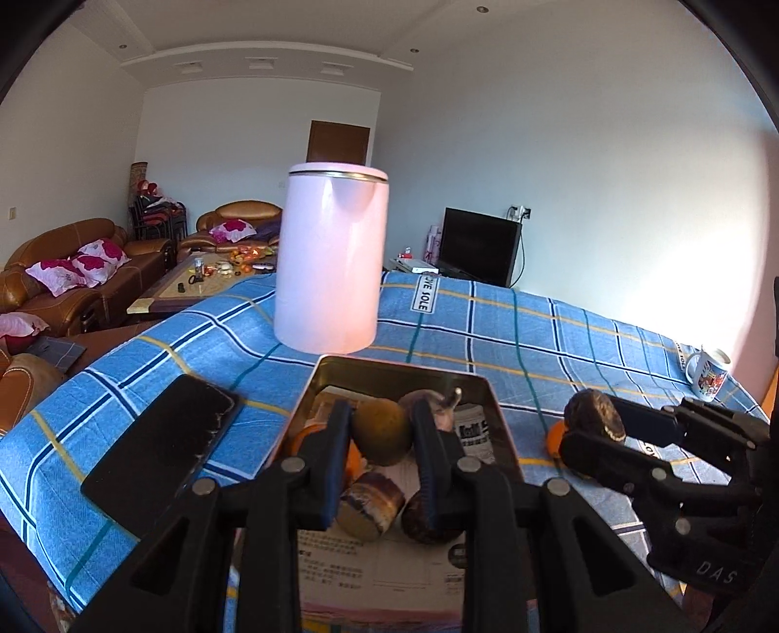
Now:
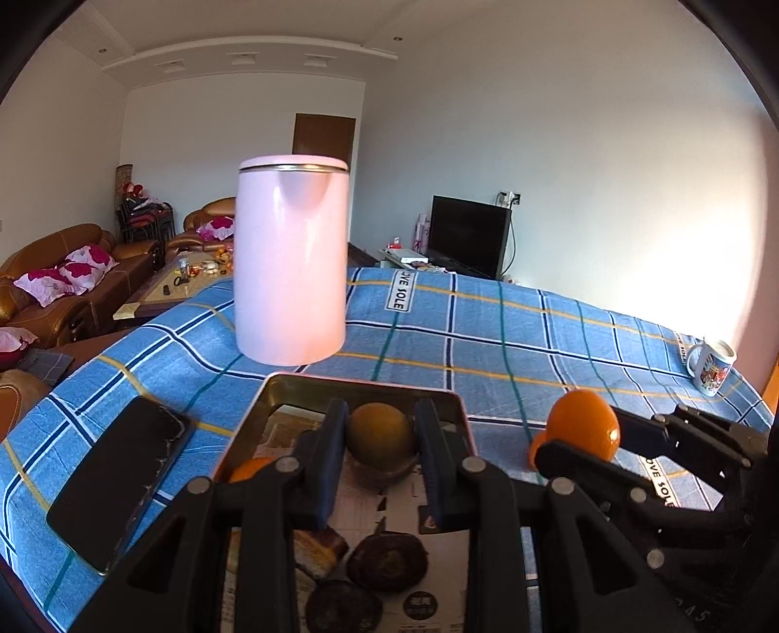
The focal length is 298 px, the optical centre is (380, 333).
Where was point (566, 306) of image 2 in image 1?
[574, 314]
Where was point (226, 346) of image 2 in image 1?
[264, 336]
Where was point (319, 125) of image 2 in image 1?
[334, 133]
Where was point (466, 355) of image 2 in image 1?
[485, 353]
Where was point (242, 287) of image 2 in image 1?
[286, 280]
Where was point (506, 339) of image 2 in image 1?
[520, 341]
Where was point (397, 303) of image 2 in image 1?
[421, 305]
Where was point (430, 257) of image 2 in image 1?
[440, 268]
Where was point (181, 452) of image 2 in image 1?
[230, 426]
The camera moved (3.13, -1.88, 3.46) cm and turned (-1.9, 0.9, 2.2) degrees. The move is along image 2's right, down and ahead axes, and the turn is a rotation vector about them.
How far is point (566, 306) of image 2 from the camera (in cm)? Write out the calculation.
Same point in image 1: (574, 314)
Lens distortion: too large to triangulate
Depth ≈ 43.5 cm
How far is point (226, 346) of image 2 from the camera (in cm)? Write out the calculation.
Same point in image 1: (264, 336)
Lens distortion: too large to triangulate
Depth ≈ 32.0 cm
